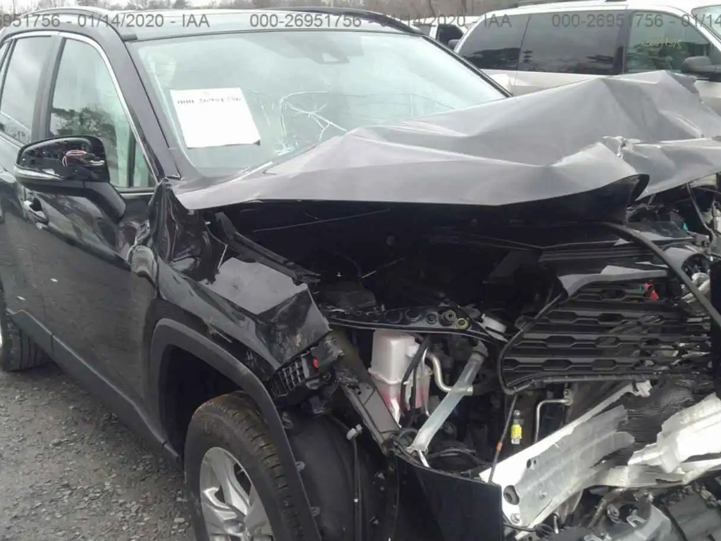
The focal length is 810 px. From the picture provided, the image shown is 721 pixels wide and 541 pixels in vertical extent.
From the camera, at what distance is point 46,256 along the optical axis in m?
3.55

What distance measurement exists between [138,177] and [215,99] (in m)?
0.41

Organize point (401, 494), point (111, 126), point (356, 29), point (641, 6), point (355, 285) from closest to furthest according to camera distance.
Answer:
point (401, 494) < point (355, 285) < point (111, 126) < point (356, 29) < point (641, 6)

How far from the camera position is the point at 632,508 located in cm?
218

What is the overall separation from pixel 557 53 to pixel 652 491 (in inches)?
275

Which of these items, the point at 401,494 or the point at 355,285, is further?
the point at 355,285

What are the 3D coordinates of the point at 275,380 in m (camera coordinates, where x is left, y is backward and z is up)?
(0.22, -2.11, -0.29)

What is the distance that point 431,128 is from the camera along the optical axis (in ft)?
8.09

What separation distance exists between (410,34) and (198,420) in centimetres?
237

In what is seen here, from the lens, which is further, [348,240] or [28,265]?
[28,265]

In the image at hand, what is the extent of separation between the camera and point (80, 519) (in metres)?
3.32

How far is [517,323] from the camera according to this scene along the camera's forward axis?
6.87 ft

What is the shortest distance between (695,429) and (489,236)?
2.66ft

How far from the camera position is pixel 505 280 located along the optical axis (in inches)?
88.0

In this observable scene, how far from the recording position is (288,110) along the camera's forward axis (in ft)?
10.3

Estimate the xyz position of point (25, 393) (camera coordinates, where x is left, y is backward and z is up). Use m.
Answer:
(1.88, -4.61, -0.70)

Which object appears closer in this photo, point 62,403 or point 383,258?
point 383,258

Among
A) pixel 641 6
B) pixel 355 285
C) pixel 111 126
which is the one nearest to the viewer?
pixel 355 285

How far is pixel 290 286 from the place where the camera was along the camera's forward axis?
2.12m

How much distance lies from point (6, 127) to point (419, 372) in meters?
2.94

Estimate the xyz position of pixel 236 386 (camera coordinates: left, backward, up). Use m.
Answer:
(0.39, -2.57, -0.37)

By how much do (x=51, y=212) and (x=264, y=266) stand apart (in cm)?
154

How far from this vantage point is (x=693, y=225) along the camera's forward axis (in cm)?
261
